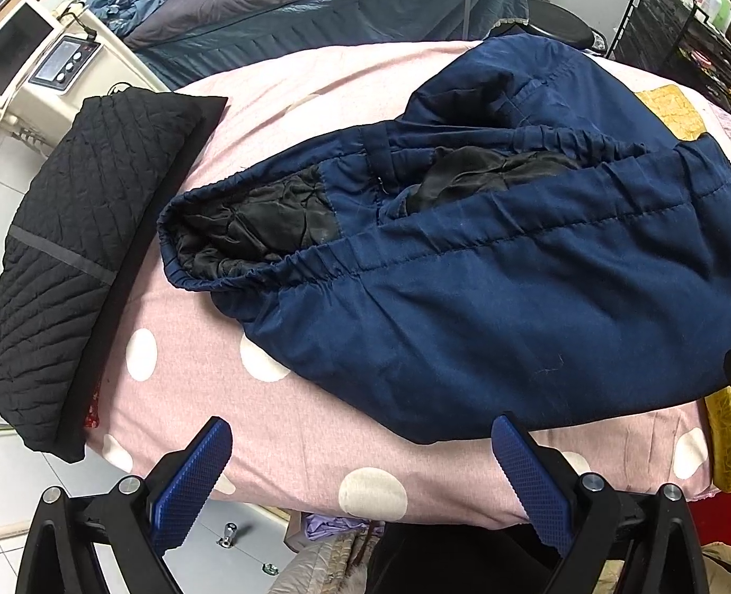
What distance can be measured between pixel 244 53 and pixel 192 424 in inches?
53.07

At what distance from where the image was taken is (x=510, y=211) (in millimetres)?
140

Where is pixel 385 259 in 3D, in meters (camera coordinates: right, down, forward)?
(0.012, -0.022, 0.193)

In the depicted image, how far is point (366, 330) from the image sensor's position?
199mm

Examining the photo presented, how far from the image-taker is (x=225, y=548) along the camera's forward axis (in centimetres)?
63.5

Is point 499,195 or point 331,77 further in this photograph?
point 331,77

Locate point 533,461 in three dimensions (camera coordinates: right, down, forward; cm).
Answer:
(4.9, 4.7, 7.7)

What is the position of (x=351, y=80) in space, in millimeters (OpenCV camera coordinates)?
(-19, -326, 411)

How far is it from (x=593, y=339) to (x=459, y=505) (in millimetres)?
241

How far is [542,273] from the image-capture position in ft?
0.453

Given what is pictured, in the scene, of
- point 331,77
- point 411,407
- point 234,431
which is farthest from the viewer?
point 331,77

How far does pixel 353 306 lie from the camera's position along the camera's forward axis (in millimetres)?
208

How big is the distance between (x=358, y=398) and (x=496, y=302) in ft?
0.400

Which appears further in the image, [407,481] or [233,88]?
[233,88]

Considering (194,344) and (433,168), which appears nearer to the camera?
(433,168)

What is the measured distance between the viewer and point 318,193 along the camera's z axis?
269 millimetres

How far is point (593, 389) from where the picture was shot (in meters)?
0.125

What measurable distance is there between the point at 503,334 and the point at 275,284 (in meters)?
0.163

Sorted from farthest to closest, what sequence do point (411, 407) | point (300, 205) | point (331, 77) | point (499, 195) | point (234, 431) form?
point (331, 77)
point (234, 431)
point (300, 205)
point (411, 407)
point (499, 195)

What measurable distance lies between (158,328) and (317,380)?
0.914ft

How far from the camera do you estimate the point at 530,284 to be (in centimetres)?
14.2

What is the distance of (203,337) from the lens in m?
0.360

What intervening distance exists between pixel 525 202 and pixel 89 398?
0.524 metres
